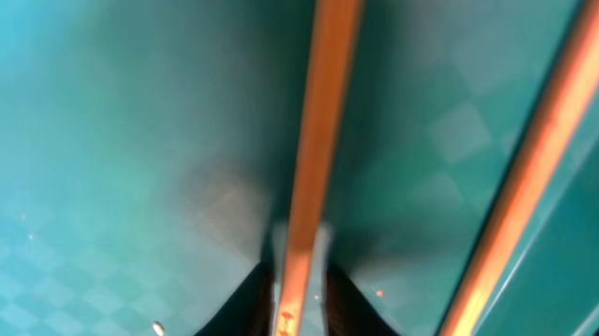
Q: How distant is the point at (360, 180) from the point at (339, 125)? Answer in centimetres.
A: 1.6 centimeters
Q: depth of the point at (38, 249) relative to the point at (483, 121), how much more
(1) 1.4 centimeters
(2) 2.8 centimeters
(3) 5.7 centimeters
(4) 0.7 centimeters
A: 2
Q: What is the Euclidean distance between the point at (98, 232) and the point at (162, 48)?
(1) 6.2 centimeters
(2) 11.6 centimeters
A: 1
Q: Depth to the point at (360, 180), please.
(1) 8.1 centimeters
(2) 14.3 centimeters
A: 1
